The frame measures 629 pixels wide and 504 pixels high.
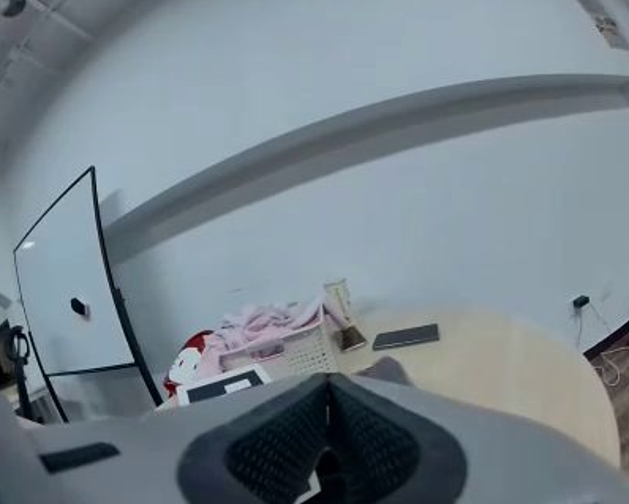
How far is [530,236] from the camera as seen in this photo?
809mm

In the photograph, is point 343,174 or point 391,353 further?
point 343,174

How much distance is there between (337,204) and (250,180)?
38.7cm

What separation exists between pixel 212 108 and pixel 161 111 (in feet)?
0.951

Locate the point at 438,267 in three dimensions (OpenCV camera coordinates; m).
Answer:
(0.497, 0.062, 0.885)

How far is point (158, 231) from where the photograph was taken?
107.5cm

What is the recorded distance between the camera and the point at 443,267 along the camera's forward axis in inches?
34.70

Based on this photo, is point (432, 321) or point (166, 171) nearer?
point (432, 321)

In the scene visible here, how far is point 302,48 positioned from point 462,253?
106.1cm

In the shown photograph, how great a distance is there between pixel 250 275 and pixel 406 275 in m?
0.654

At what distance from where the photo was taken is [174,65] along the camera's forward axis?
2.980 ft

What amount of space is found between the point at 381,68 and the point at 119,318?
1418 millimetres

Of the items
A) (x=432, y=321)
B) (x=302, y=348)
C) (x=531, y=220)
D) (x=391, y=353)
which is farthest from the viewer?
(x=531, y=220)

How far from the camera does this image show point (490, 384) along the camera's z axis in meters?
0.280

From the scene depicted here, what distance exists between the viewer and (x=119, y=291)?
0.823m

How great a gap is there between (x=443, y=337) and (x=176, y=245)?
1142mm

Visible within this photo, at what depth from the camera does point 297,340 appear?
0.450 metres

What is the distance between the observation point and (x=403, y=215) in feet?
2.955

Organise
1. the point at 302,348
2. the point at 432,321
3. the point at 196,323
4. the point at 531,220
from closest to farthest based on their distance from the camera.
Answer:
the point at 302,348 → the point at 432,321 → the point at 531,220 → the point at 196,323

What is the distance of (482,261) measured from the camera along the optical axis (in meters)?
0.852

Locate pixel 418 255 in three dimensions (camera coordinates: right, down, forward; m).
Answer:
(0.411, 0.011, 0.897)

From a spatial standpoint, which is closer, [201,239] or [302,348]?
[302,348]

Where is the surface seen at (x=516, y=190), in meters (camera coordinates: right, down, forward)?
(0.857, -0.271, 0.813)
